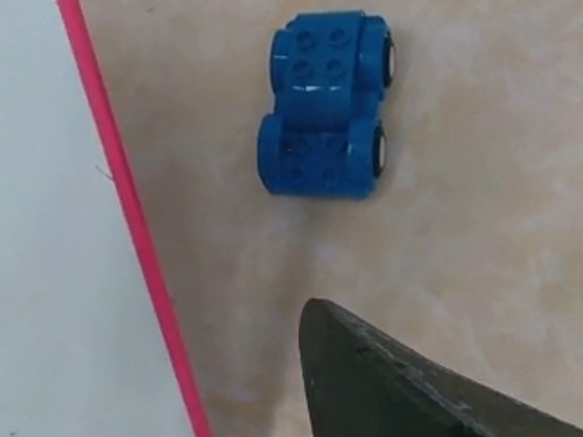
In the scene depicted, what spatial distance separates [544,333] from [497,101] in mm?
112

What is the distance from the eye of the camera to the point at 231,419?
386mm

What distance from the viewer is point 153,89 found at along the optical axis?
1.477 feet

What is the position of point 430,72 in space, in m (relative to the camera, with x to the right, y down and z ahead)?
(0.067, -0.073, 0.417)

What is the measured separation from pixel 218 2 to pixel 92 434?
0.256 m

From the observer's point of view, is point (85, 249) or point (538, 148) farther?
point (538, 148)

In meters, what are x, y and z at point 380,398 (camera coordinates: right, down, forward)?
(0.012, 0.025, 0.114)

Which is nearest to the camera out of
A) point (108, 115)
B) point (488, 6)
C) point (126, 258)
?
point (108, 115)

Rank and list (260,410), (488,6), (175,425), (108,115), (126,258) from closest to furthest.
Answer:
(108,115)
(126,258)
(175,425)
(260,410)
(488,6)

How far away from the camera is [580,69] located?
1.318 feet

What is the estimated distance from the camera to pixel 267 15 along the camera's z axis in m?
0.448

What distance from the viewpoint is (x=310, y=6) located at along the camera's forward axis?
0.443 metres

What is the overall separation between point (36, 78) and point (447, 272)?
8.46 inches

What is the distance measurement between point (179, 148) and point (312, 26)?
0.098 m

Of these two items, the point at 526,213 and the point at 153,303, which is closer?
the point at 153,303

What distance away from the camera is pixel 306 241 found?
40.4cm

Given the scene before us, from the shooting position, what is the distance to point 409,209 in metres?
0.398

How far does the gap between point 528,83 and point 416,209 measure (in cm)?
8.0

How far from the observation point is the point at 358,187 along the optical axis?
15.23 inches

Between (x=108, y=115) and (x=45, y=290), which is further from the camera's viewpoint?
(x=45, y=290)

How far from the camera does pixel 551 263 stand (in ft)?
1.241

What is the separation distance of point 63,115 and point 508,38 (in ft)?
0.791

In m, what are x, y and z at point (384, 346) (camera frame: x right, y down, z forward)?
(0.013, 0.019, 0.124)
